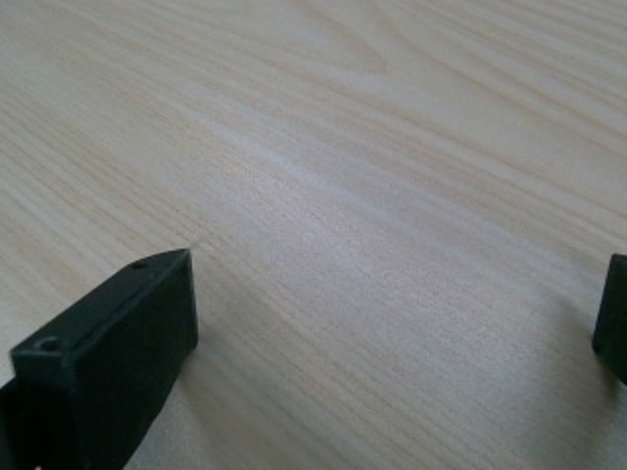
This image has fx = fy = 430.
**Question:** Estimate how far from the lens the surface at (479, 290) is. Answer in cm. A rough figure will do. Just the number.
**Answer:** 10

**Question:** Please report the distance between the lens and the surface at (539, 326). Answer in cm. A rough figure will do. Just the number.
**Answer:** 10

**Question:** Compared with the surface at (228, 337), is the surface at (212, 83) farther from the camera?
**Answer:** Yes

**Question:** Does the surface at (328, 275) lie beyond 15 cm of the camera?
**Answer:** No

